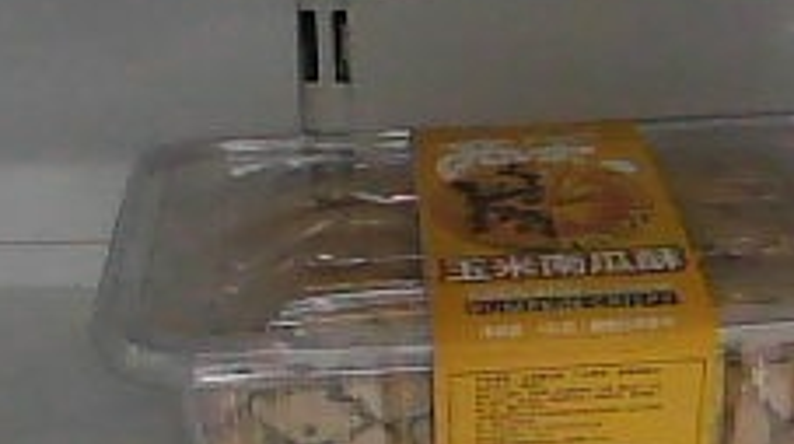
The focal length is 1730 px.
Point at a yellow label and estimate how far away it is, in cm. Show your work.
Position in the image: (578, 340)
Edge pixels: (434, 348), (713, 331)
Size in the image = sqrt((713 - 434)**2 + (348 - 331)**2) = 280 px
Actual size ~ 7.0 cm
Depth = focal length * actual size / size in the image = 1730 * 7.0 / 280 = 43.2 cm
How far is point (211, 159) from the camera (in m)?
0.548
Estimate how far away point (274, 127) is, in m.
0.637
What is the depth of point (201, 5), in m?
0.617
